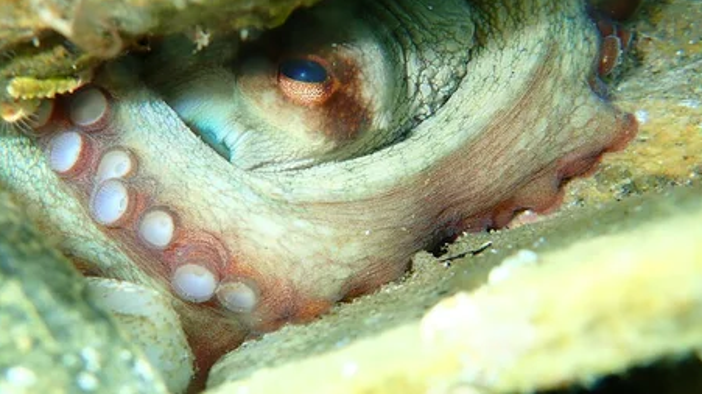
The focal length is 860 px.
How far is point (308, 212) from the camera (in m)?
0.212
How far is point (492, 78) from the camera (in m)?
0.233
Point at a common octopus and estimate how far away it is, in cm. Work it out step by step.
Pixel: (330, 134)
Edges: (50, 232), (615, 36)
Size in pixels = sqrt((615 - 50)^2 + (232 - 36)^2) = 598 px
Actual size ≈ 15.0 cm
Distance = focal length * actual size / size in pixels = 860 * 15.0 / 598 = 21.6 cm
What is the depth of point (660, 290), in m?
0.107
